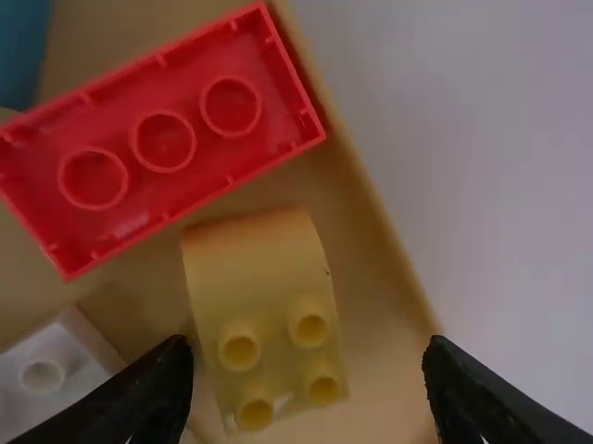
As far as I can tell, pixel (404, 153) is 104 mm from the camera.
Pixel (404, 220) appears at a camera distance of 108 mm.
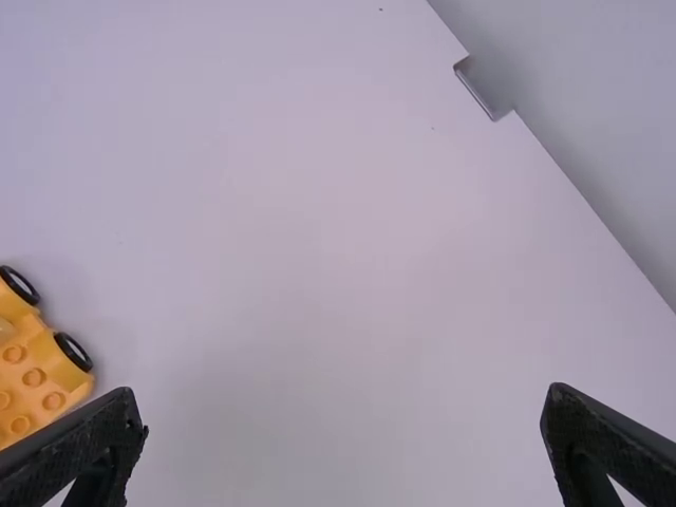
As far as I can tell, pixel (308, 155) is 313 mm from the camera.
Pixel (580, 310) appears at a camera distance of 351 mm.
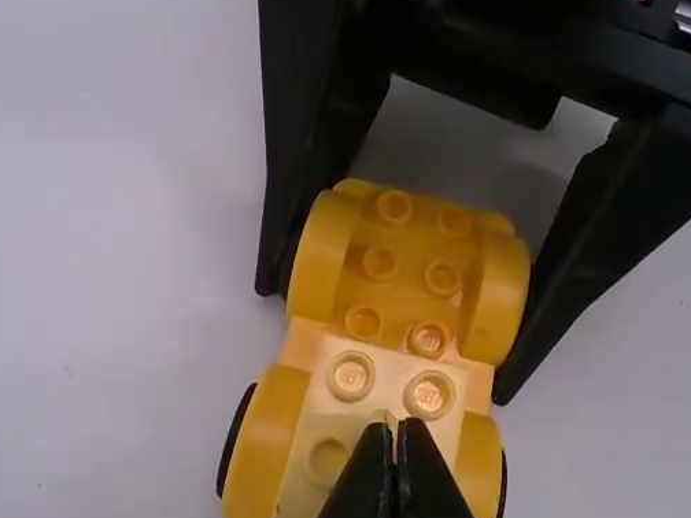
As far as I can tell, pixel (333, 229) is 130 mm from the camera.
Pixel (294, 26) appears at a camera distance of 114 mm.
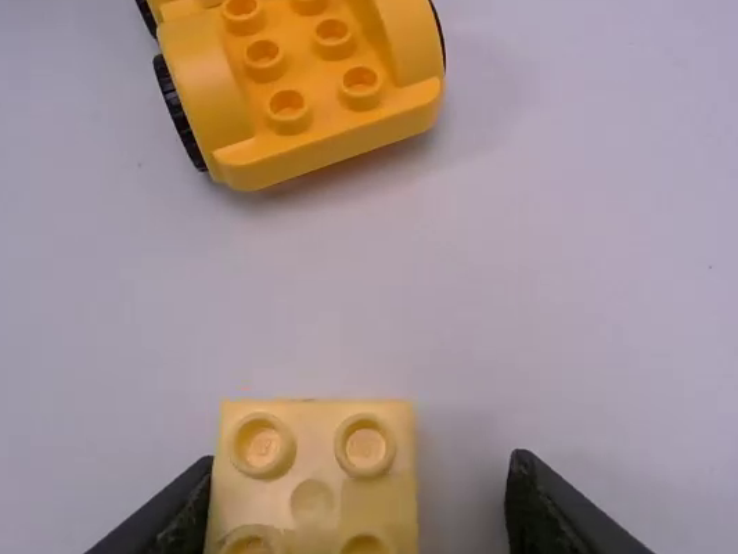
As far as I can tell, pixel (18, 171) is 135 mm from the camera.
Pixel (438, 158) appears at a camera distance of 134 mm.
